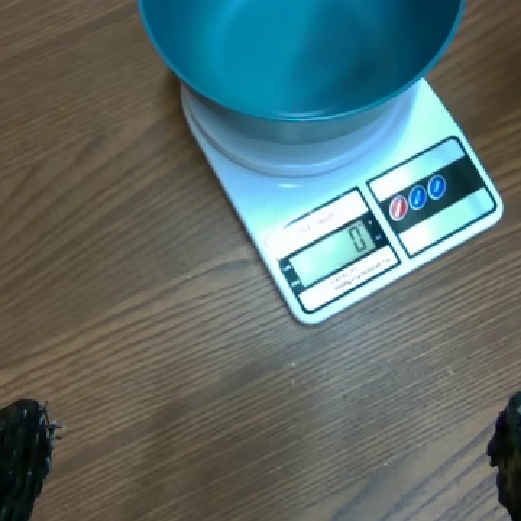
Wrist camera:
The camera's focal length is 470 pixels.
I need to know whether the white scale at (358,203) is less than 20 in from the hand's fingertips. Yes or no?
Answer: yes
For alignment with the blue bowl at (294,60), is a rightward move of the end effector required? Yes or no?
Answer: yes
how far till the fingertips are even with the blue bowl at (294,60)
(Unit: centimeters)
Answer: 24.9 cm
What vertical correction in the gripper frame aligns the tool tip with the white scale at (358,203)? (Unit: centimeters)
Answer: down by 2.5 cm
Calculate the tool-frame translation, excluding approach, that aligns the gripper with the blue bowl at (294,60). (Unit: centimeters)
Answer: right by 1.0 cm and up by 5.6 cm
